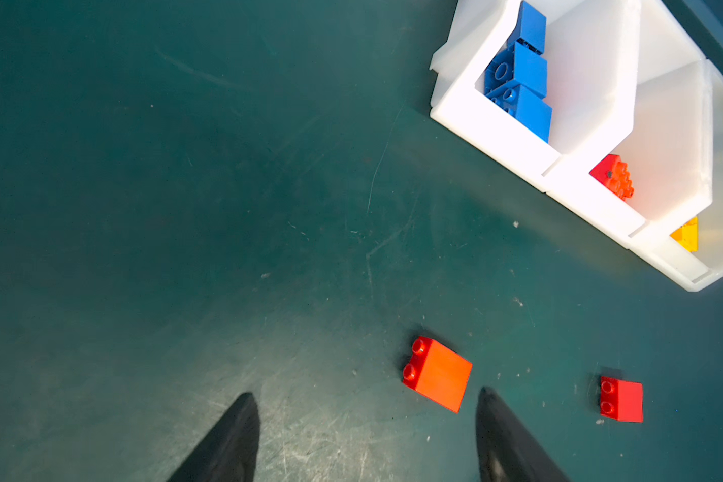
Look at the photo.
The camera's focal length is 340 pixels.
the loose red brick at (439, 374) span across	4.1 cm
